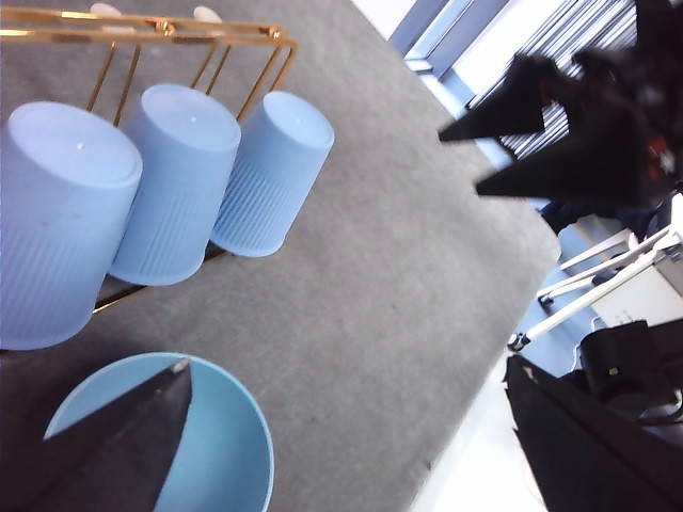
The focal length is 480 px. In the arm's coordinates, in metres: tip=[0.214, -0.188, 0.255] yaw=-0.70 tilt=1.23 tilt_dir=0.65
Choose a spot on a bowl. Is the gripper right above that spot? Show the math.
Bowl: at (229, 427)
Going straight down, the gripper lands: below the picture
Error right in the picture ≈ 0.028 m
Error up in the picture ≈ 0.079 m
Picture right, in the arm's axes = (cos(yaw), sin(yaw)) = (cos(-0.70), sin(-0.70)) = (0.765, -0.644)
Picture up, in the arm's axes = (-sin(yaw), cos(yaw)) = (0.644, 0.765)
Move = error right × picture right + error up × picture up = 0.028 × (0.765, -0.644) + 0.079 × (0.644, 0.765) = (0.072, 0.042) m
Goal = tip + move = (0.214, -0.188) + (0.072, 0.042) = (0.286, -0.146) m
Distance to move = √(0.072² + 0.042²) = 0.083 m
Lined up (within 0.02 m)? 0.083 ≥ 0.02, so no
